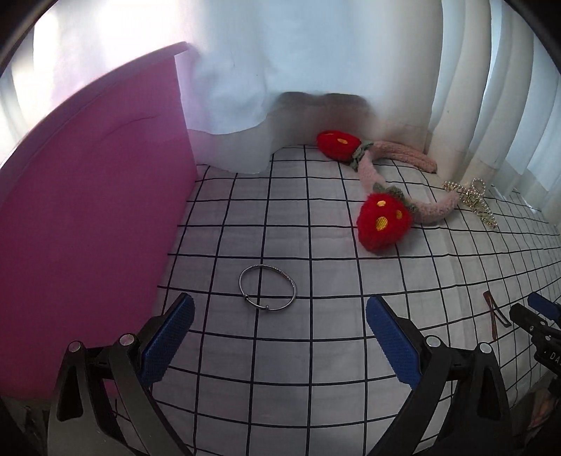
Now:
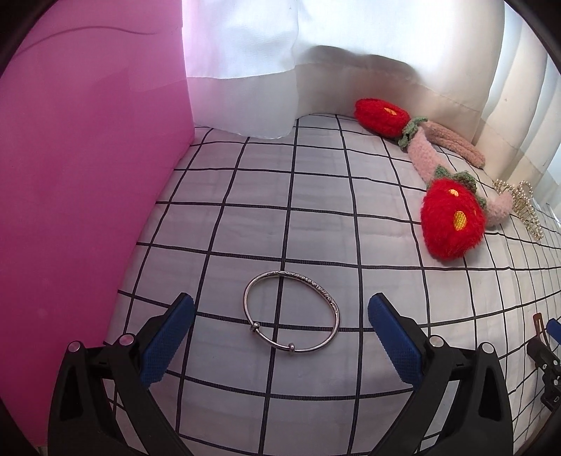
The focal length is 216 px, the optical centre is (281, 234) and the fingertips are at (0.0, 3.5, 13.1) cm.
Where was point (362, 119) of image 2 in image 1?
[321, 149]
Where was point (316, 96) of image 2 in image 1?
[287, 133]
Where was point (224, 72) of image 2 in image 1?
[215, 130]
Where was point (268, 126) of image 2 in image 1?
[250, 165]
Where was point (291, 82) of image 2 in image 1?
[264, 130]
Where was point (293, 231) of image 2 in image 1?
[268, 240]
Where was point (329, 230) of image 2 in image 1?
[291, 238]
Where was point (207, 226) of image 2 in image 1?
[214, 240]
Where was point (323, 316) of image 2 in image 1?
[286, 289]
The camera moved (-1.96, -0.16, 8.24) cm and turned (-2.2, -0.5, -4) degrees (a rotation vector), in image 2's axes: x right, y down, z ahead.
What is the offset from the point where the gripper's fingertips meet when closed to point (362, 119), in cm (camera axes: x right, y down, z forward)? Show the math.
Match in image 1: (321, 149)
Lens distortion: too large to triangulate
Depth by eye ≈ 20.0 cm
Right of the camera ≈ 8.9 cm
Down from the camera ≈ -12.6 cm
From the fingertips = (right, down, depth) − fingertips = (8.9, -12.6, 20.0) − (0.0, 3.5, 13.1) = (8.9, -16.1, 6.9) cm
Would the fingertips close on that exact spot? no
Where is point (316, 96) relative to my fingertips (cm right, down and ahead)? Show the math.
Match in image 1: (287, 133)
Lens distortion: too large to triangulate
Depth by eye ≈ 21.6 cm
Right of the camera ≈ 4.2 cm
Down from the camera ≈ -16.3 cm
From the fingertips = (right, down, depth) − fingertips = (4.2, -16.3, 21.6) − (0.0, 3.5, 13.1) = (4.2, -19.8, 8.5) cm
Would the fingertips close on that exact spot? no
